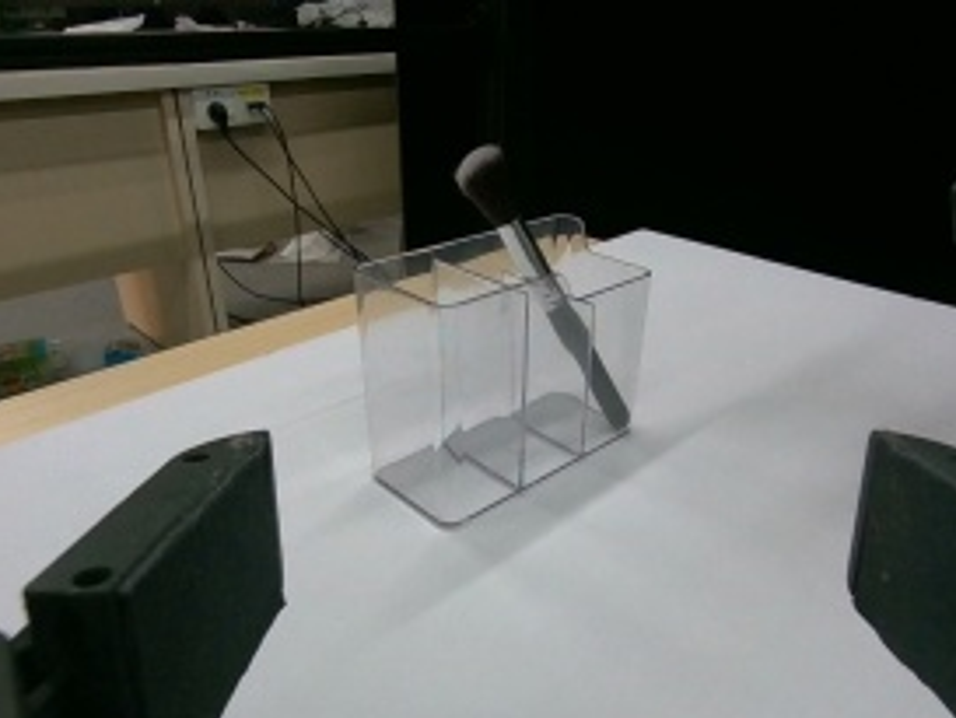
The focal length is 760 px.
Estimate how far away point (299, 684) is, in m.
0.25
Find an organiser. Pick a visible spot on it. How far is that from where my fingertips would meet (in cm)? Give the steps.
Where the fingertips would meet: pixel (572, 471), depth ≈ 11.4 cm
Organiser: pixel (499, 394), depth ≈ 30.9 cm
Ahead = object depth - fingertip depth = 30.9 - 11.4 = 19.5 cm
Right of the fingertips ≈ -1.3 cm
Down from the fingertips ≈ -1.8 cm
Straight-line distance = sqrt(ahead^2 + right^2 + down^2) = sqrt(19.5^2 + (-1.3)^2 + (-1.8)^2) = 19.6 cm
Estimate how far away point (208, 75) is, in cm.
149.1
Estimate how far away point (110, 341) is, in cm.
207.4
